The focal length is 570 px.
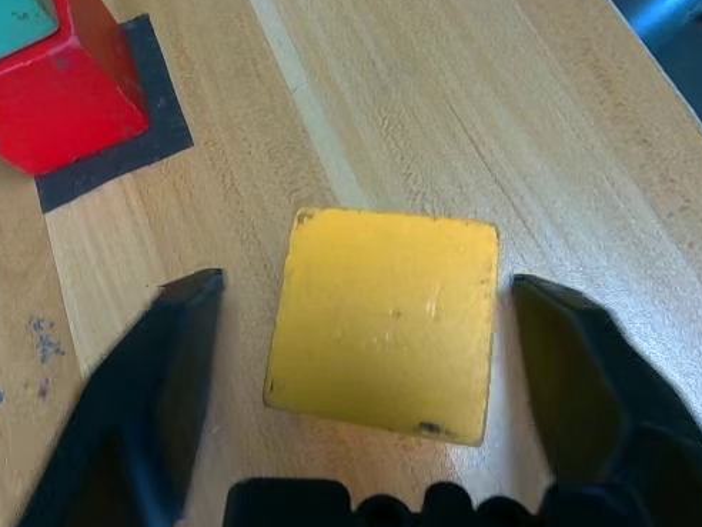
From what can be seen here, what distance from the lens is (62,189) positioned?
0.534ft

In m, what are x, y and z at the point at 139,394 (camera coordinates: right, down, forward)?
(-0.031, 0.019, 0.081)

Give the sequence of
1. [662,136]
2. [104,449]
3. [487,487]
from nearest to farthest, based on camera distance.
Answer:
[104,449], [487,487], [662,136]

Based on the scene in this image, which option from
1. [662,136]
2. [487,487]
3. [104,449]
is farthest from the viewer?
[662,136]

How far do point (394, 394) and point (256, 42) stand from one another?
0.123 metres

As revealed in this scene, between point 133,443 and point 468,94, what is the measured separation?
0.121 m

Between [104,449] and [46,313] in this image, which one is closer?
[104,449]

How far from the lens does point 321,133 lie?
15.6 cm

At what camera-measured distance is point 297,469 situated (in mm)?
128

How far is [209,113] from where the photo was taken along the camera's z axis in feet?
0.537

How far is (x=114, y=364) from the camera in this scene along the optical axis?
0.087 m

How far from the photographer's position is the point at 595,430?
8.8cm

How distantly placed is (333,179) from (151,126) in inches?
2.32

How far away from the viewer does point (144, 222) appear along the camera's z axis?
0.509 ft

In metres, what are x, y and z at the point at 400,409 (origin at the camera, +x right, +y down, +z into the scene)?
(0.008, 0.024, 0.092)

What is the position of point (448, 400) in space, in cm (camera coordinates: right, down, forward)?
(1.6, 2.2, 9.1)

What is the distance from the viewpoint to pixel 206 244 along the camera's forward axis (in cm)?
15.0

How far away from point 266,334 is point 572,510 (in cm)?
8.9

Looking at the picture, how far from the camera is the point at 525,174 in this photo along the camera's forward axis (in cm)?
14.3

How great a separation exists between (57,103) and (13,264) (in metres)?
0.049

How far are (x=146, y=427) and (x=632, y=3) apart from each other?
34.9 cm

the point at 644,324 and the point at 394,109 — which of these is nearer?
the point at 644,324

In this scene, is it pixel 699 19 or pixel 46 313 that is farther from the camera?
pixel 699 19
